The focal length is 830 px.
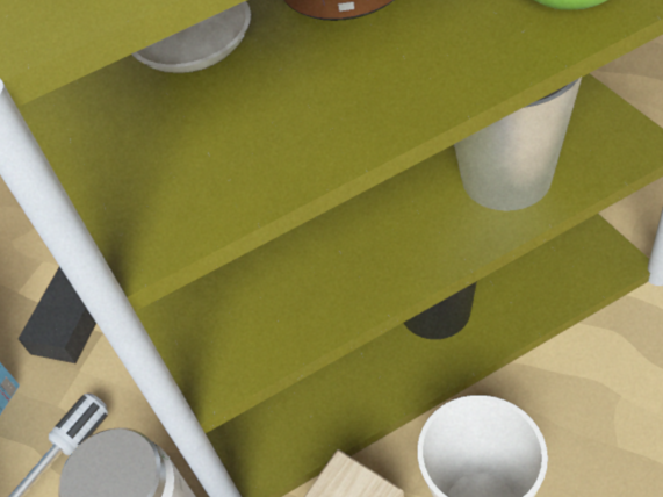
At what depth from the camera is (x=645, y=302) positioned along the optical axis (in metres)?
0.684

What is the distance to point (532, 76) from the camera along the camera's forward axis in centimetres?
45.1

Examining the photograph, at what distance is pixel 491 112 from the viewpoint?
44.3 centimetres

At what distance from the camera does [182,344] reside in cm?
54.0

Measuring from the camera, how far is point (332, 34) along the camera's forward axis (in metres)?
0.499

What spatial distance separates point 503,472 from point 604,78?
44.2cm

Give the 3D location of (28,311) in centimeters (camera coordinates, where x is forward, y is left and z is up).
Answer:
(76.7, 28.4, -5.9)

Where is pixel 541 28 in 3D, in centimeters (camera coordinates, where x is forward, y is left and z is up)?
(47.4, -11.9, 12.4)

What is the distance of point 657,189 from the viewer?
75.3 cm

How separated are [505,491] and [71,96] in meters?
0.401

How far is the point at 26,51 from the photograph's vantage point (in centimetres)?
30.0

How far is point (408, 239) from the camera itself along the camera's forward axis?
568 millimetres

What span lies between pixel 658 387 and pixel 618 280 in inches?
3.65

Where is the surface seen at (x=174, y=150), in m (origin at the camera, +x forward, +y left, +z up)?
(0.456, 0.087, 0.054)

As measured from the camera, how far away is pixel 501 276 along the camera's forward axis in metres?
0.704
